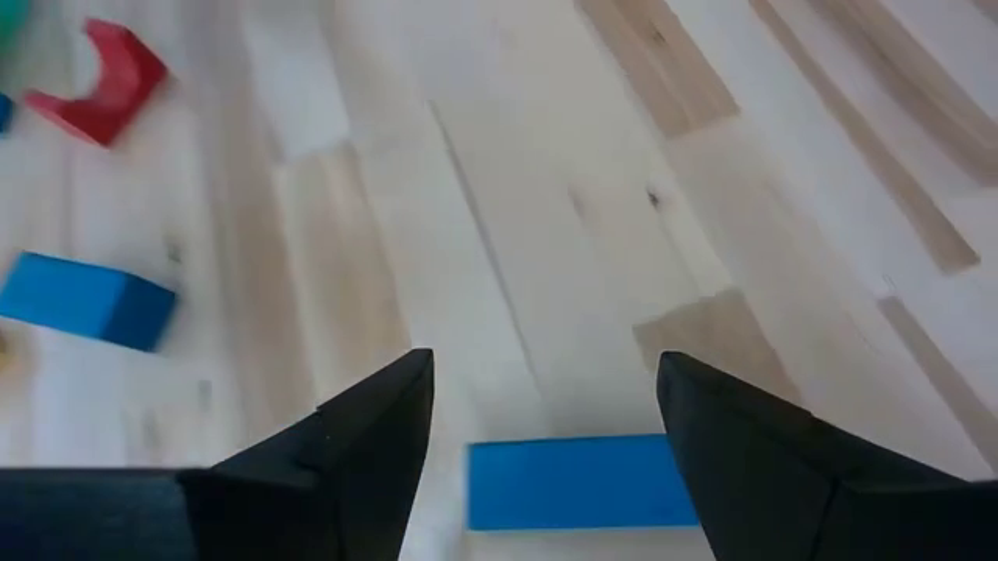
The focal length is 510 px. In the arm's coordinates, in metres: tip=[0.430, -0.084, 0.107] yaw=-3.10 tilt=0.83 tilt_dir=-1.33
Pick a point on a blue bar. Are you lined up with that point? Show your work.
Blue bar: pixel (580, 482)
Going straight down, the gripper lands at: (579, 437)
Error right in the image: about -0.001 m
Error up in the image: about -0.015 m
Image right, in the arm's axes = (cos(yaw), sin(yaw)) = (cos(-3.10), sin(-3.10)) = (-0.999, -0.042)
Image up, in the arm's axes = (-sin(yaw), cos(yaw)) = (0.042, -0.999)
Move = error right * image right + error up * image up = -0.001 * (-0.999, -0.042) + (-0.015) * (0.042, -0.999) = (0.000, 0.015) m
Target = tip + move = (0.430, -0.084) + (0.000, 0.015) = (0.430, -0.069) m
Distance to move = sqrt(0.000^2 + 0.015^2) = 0.015 m
Lined up (within 0.02 m)? 0.015 < 0.02, so yes
